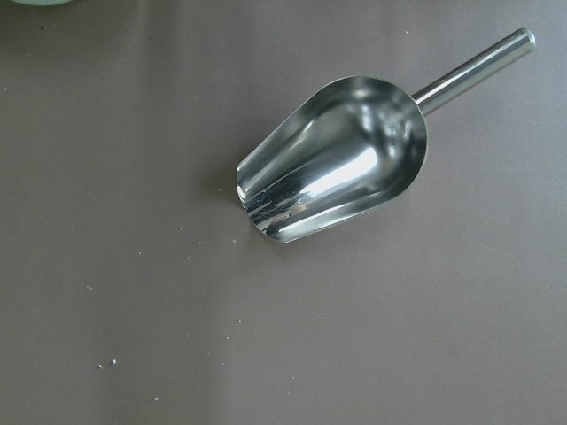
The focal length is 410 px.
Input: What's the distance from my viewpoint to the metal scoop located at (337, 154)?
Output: I'd estimate 31.2 cm.
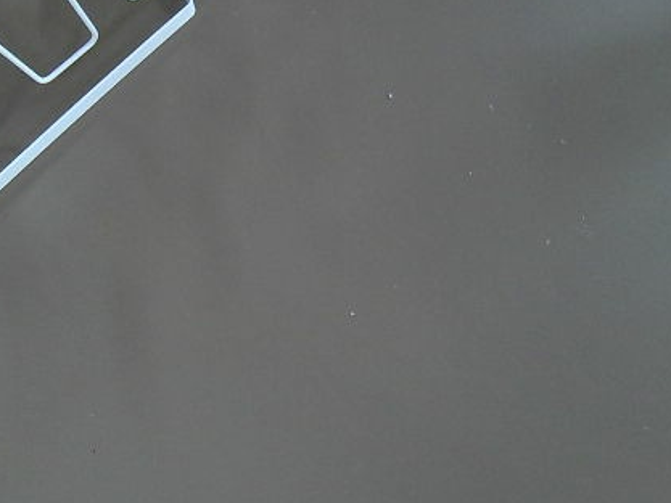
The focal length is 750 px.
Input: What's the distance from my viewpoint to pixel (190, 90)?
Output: I'd estimate 44.5 cm.
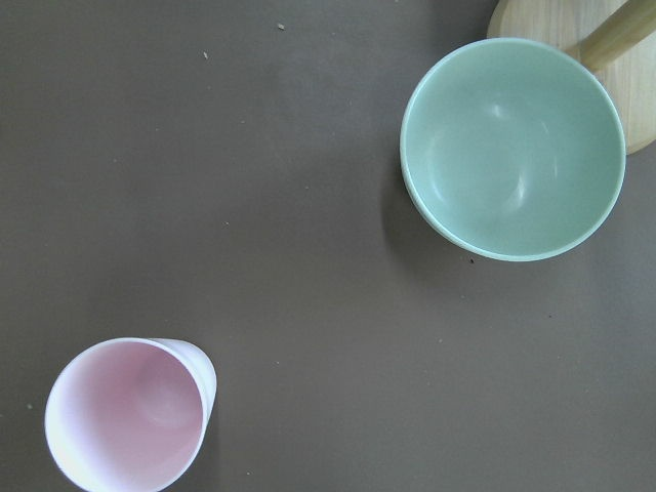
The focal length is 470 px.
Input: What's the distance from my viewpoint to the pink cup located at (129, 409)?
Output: I'd estimate 29.6 cm.
